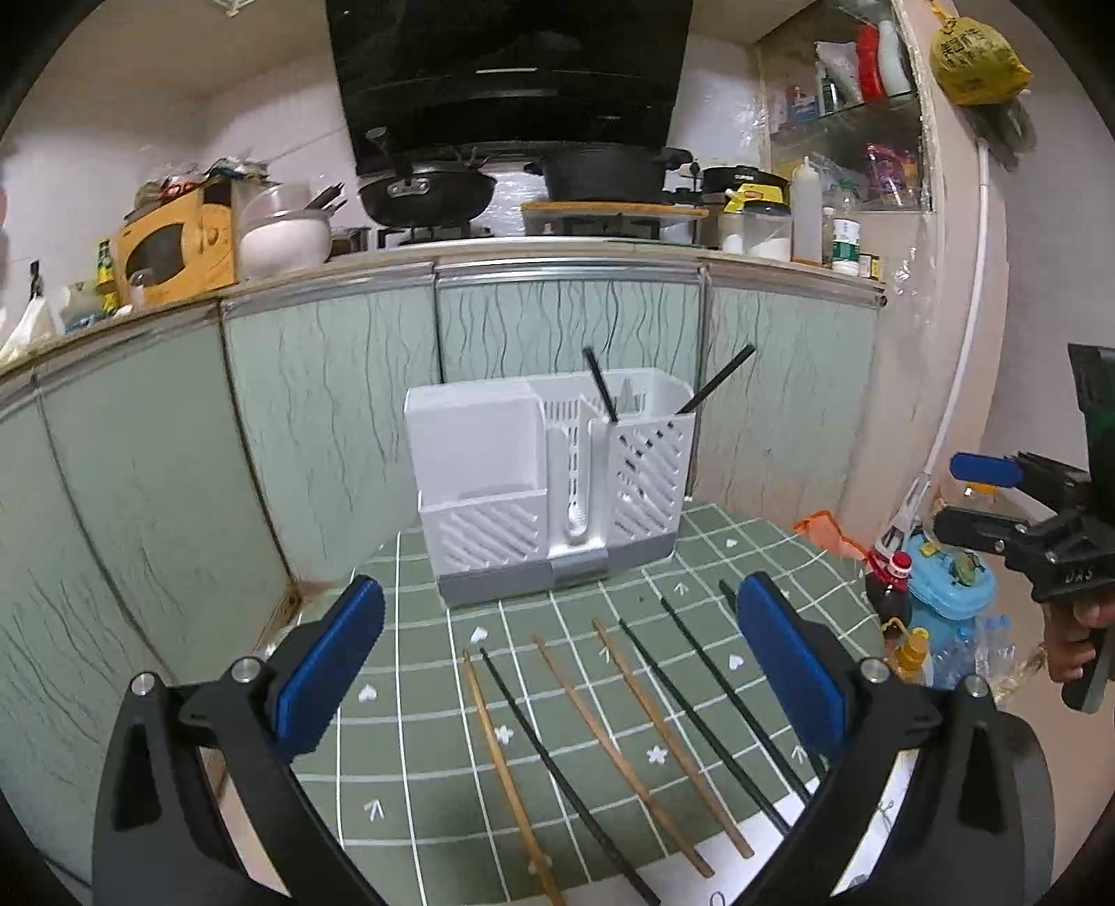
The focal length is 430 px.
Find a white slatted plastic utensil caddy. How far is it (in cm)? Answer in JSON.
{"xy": [536, 495], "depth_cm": 34.5}
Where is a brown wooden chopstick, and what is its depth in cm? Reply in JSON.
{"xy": [470, 674], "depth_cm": 30.1}
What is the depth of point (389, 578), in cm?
40.1
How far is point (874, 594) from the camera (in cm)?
58.4
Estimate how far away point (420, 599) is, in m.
0.38
